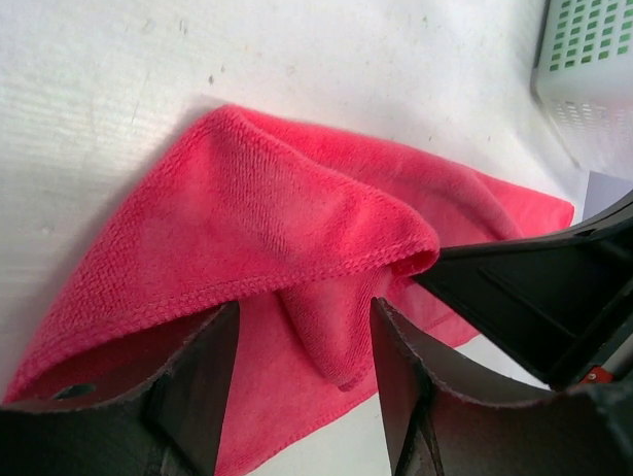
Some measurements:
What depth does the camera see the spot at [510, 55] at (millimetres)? Somewhere near 341 mm.
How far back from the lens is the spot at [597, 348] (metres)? It's about 0.155 m away.
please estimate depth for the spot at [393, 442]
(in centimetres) It's roughly 10.4 cm from the lens.
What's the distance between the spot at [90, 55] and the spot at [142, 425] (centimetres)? Roughly 10.3 cm.
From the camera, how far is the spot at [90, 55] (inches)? 4.6 in from the camera.
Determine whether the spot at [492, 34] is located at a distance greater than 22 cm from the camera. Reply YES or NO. YES.
